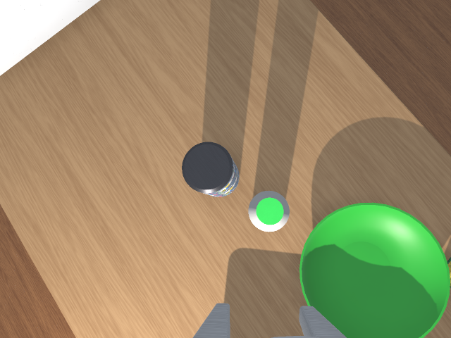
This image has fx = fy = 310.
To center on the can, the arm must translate left.
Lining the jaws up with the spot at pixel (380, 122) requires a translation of 23 centimeters to the right and 8 centimeters up.
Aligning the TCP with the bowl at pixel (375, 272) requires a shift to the right.
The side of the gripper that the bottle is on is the right.
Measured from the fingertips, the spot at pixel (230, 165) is 26 centimeters away.
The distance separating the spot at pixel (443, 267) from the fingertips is 40 centimeters.
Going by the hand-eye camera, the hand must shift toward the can up.
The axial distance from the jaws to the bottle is 20 centimeters.
